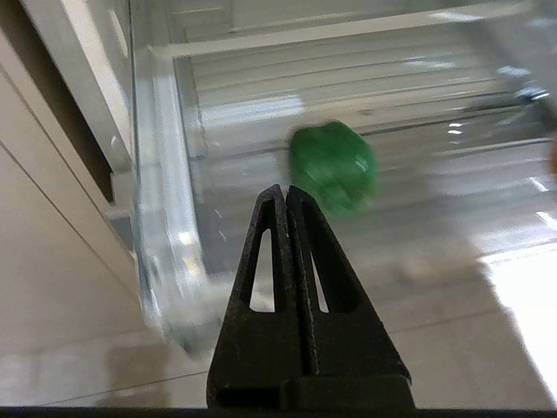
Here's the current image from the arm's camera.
Let me know the depth of point [108, 380].
0.995 meters
From the viewpoint of this shot, is point [462, 94] under 0.3 meters away?
No
Depth to point [144, 94], please.
0.338 meters
Distance from camera to point [338, 201]: does it exceed 0.6 meters?
No
Less than 0.74 meters from the camera: is that where point [466, 51] is?
Yes
what's the real distance point [159, 357] to point [466, 51]
1.001 meters
Looking at this photo, what's the depth of point [159, 357]?
1.024 meters
What's the range from the camera to point [30, 382]?
0.993 meters
